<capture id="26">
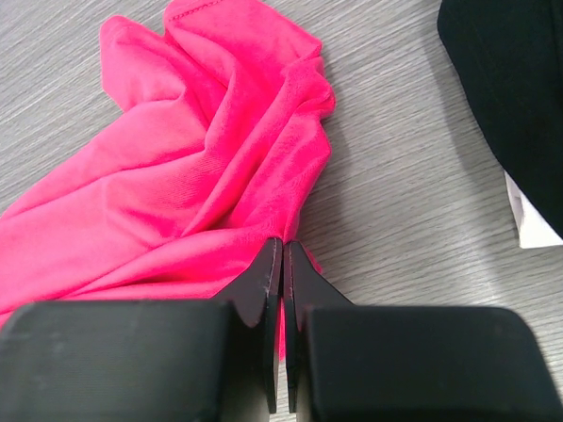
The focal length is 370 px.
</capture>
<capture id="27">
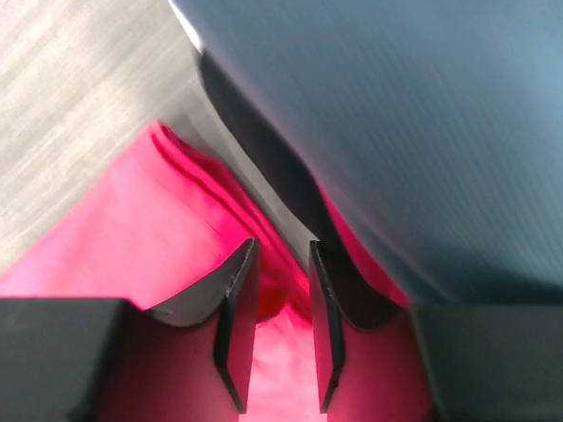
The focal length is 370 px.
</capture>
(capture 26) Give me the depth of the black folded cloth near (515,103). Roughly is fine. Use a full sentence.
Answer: Seen from the camera, the black folded cloth near (515,103) lies at a depth of 14 cm.
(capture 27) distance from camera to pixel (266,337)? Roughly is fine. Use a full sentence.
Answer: From where the picture was taken, pixel (266,337) is about 17 cm away.
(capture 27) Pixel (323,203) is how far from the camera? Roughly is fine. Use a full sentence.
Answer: In camera coordinates, pixel (323,203) has a depth of 14 cm.
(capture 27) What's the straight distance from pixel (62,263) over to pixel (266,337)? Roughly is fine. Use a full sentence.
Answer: In the real scene, pixel (62,263) and pixel (266,337) are separated by 12 cm, point to point.
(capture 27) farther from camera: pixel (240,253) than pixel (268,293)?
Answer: No
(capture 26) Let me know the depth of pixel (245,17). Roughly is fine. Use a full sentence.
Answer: Pixel (245,17) appears at a camera distance of 22 cm.
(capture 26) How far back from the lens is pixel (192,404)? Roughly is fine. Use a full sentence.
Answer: The distance between the camera and pixel (192,404) comes out to 3 cm.
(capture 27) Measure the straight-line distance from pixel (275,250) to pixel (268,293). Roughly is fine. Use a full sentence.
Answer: distance from pixel (275,250) to pixel (268,293) is roughly 2 cm
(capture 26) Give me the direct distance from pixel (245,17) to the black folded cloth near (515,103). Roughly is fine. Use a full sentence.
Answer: As the crow flies, pixel (245,17) to the black folded cloth near (515,103) is 16 cm.
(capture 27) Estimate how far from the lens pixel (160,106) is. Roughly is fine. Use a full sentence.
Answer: Pixel (160,106) is at a depth of 17 cm.
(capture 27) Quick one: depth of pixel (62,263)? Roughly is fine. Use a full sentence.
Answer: From where the picture was taken, pixel (62,263) is about 20 cm away.
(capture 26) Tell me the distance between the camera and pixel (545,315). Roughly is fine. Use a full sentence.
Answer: As far as I can tell, pixel (545,315) is 17 cm from the camera.
